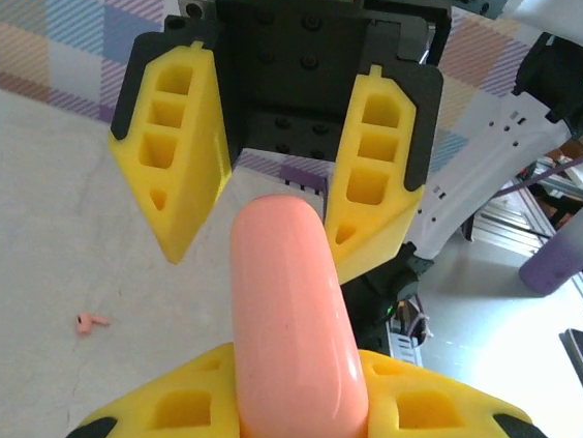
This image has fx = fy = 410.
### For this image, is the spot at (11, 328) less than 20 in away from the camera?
yes

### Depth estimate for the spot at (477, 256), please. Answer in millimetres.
769 mm.

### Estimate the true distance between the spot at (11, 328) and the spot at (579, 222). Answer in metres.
I'd say 0.809 m.

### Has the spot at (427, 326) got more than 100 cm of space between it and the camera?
no

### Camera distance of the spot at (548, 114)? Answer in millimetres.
Looks like 374 mm.

